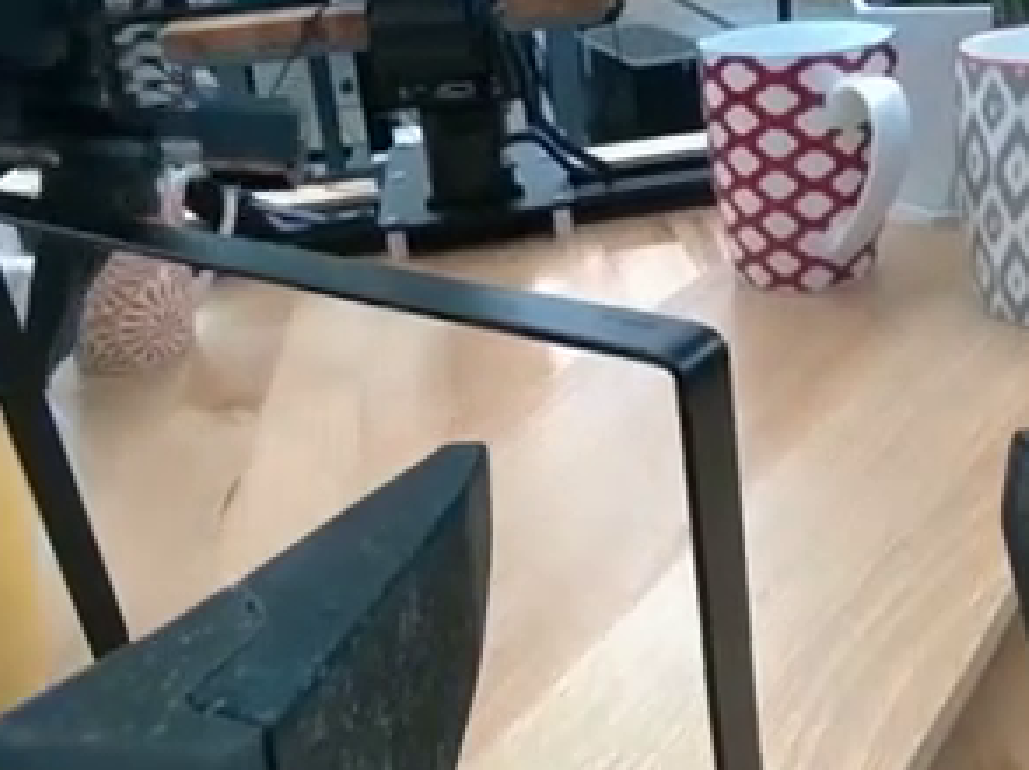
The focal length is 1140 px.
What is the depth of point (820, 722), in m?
0.254
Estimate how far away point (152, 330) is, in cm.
59.2
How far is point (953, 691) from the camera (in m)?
0.263
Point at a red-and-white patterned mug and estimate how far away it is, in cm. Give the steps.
Position in the image: (810, 120)
Opposite edges: (711, 167), (912, 142)
Size in pixels = √((912 − 711)² + (167 − 142)²) = 203 px
True size ≈ 8.5 cm
Depth = focal length × true size / size in pixels = 1140 × 8.5 / 203 = 47.7 cm
